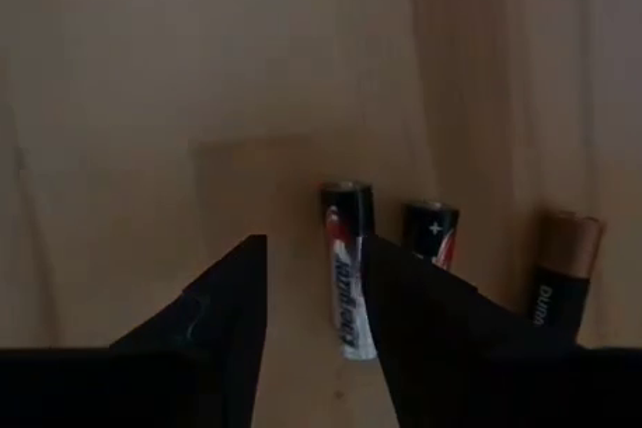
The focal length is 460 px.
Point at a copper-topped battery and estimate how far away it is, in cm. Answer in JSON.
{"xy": [569, 230], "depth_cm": 13.0}
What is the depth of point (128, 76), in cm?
12.4
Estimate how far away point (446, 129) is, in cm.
13.0
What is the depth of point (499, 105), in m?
0.130
